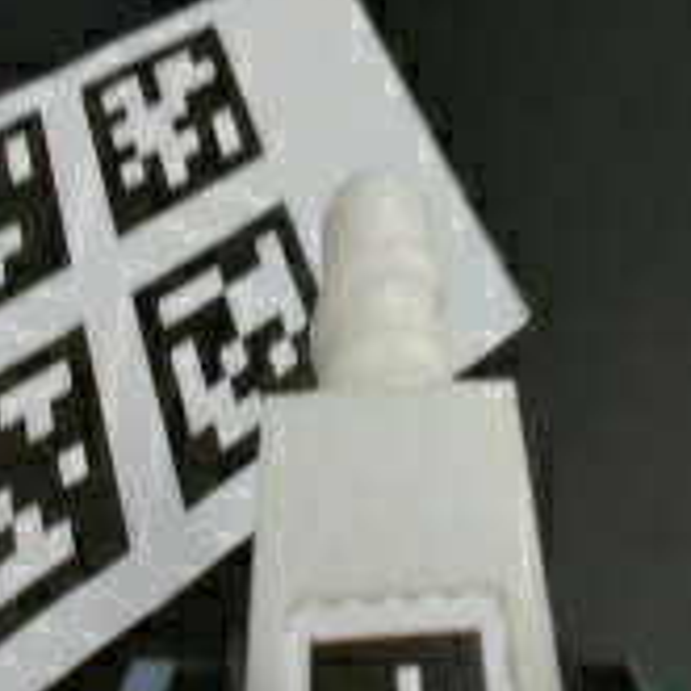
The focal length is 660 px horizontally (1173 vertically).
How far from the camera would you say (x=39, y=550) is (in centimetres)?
16.0

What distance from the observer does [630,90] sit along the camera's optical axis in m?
0.227

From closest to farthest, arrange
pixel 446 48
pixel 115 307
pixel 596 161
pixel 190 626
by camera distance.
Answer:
pixel 190 626
pixel 115 307
pixel 596 161
pixel 446 48

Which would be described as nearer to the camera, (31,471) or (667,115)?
(31,471)

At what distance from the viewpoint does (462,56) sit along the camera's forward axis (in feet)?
0.770

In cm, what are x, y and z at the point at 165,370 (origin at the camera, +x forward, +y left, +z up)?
(18.0, 4.9, -0.4)

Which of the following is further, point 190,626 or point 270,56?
point 270,56

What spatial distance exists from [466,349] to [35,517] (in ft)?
0.371

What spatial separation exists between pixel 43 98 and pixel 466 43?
0.147 m

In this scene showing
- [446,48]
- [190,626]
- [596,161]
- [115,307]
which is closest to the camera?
[190,626]

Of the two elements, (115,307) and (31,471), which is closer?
(31,471)

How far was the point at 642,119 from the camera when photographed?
0.221 m

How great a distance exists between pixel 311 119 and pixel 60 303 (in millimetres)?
84

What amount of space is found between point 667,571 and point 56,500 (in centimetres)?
14.8

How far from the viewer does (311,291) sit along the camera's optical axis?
0.191 m

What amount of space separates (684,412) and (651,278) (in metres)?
0.028

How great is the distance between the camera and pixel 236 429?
172 mm

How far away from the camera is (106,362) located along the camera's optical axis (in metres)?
0.182

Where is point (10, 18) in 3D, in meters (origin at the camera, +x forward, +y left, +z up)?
(0.246, 0.122, 0.067)

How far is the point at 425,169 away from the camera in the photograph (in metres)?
0.211

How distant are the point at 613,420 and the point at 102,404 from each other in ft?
0.442

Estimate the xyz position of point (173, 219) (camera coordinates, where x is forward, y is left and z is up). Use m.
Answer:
(0.203, 0.052, 0.022)

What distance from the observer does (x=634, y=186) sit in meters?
0.208
